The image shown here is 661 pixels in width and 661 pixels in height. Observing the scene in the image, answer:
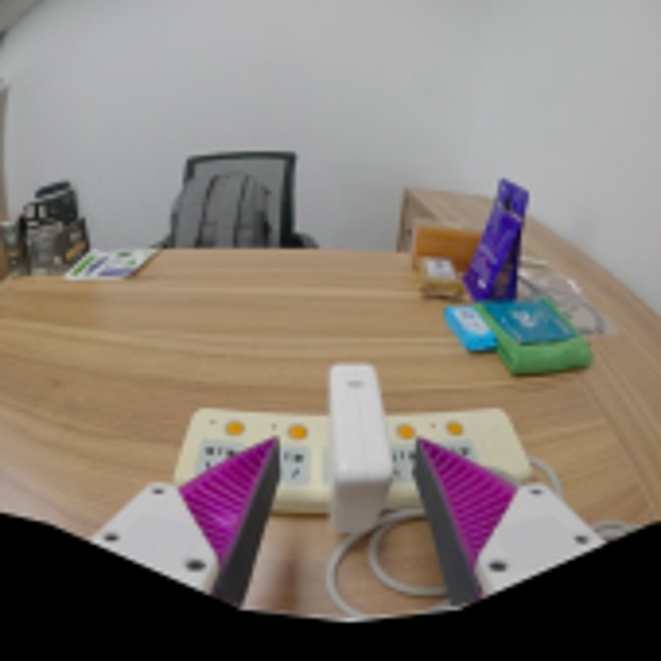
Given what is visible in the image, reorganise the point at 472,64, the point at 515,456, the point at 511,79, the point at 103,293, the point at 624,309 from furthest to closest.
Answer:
1. the point at 472,64
2. the point at 511,79
3. the point at 624,309
4. the point at 103,293
5. the point at 515,456

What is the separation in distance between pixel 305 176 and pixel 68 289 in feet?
4.305

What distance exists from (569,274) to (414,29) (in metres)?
1.403

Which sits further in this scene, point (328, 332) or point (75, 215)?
point (75, 215)

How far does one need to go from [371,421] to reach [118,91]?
78.20 inches

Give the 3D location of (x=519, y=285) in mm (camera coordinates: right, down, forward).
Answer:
(344, -79, 552)

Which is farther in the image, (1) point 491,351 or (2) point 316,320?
(2) point 316,320

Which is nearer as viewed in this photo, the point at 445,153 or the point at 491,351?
the point at 491,351

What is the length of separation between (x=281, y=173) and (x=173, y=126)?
82.4 cm

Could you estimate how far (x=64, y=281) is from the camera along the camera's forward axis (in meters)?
0.504

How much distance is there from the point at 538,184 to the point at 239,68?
1.412 m

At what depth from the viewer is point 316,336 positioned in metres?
0.415

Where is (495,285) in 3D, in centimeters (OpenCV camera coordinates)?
(24.8, -6.6, 46.7)

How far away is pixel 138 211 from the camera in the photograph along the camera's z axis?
156.5 centimetres

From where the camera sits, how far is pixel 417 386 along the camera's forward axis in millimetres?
347

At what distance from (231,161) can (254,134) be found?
0.491m

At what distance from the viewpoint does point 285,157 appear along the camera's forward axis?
3.476 feet

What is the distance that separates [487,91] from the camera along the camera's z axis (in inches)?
46.75

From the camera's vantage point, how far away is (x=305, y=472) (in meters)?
0.222

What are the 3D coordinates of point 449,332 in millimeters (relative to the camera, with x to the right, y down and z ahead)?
(156, 3, 431)

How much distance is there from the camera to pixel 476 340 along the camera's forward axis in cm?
38.9

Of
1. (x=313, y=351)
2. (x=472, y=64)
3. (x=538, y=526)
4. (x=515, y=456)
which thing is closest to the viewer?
(x=538, y=526)

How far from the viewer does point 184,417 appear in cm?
29.4
